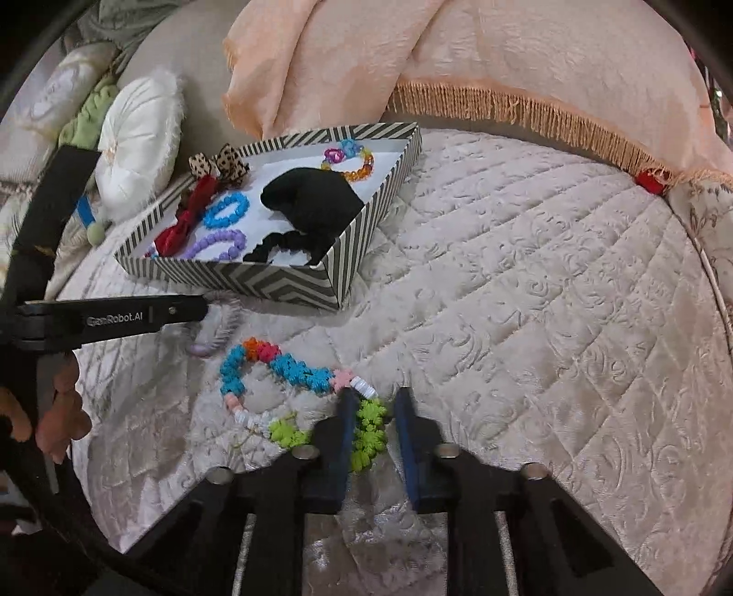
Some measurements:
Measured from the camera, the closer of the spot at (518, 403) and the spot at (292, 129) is the spot at (518, 403).
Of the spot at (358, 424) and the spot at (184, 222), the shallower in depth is the spot at (358, 424).
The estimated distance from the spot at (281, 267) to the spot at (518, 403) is 131 mm.
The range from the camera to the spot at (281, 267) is 136 mm.
